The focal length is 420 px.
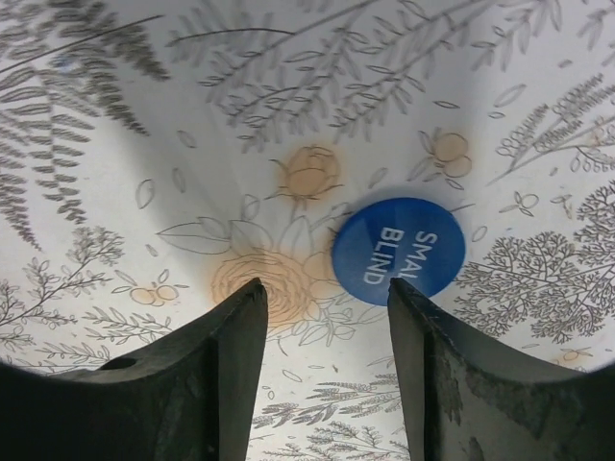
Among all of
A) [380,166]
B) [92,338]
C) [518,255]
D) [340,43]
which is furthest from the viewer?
[92,338]

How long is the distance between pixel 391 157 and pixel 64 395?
4.27 inches

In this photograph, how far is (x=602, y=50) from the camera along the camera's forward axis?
109 mm

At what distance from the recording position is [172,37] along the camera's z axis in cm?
11.2

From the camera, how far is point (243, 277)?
0.162 m

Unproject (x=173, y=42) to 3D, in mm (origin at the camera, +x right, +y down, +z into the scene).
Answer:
(-36, -50, 113)

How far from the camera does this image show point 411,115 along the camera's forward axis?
12.2 centimetres

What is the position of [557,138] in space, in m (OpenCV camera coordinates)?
(0.078, -0.029, 0.125)

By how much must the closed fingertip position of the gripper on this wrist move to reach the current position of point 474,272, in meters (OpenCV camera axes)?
(0.058, -0.004, 0.009)

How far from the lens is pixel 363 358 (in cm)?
19.1

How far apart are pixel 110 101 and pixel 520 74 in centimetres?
11.7

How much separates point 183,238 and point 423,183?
0.086 meters

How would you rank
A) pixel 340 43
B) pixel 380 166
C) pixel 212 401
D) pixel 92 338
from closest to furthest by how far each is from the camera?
pixel 212 401
pixel 340 43
pixel 380 166
pixel 92 338

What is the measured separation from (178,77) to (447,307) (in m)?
0.131

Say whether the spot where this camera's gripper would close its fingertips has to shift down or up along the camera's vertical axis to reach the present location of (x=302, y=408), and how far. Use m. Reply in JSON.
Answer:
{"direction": "down", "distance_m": 0.073}

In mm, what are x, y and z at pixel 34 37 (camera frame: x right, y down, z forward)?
(-72, -51, 114)

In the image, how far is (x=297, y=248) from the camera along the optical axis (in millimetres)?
153

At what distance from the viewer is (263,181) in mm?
137

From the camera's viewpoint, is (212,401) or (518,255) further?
(518,255)

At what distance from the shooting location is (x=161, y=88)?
0.120 m

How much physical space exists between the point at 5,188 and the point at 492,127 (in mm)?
158

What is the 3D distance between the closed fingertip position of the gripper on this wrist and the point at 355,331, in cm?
4.2

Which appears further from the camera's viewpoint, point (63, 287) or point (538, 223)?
point (63, 287)

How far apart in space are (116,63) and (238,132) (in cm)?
3.7

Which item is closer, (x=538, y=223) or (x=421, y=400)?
(x=421, y=400)

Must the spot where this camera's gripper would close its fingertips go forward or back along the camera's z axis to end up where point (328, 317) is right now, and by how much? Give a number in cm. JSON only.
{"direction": "forward", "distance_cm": 2.6}

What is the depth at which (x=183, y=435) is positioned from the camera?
68mm
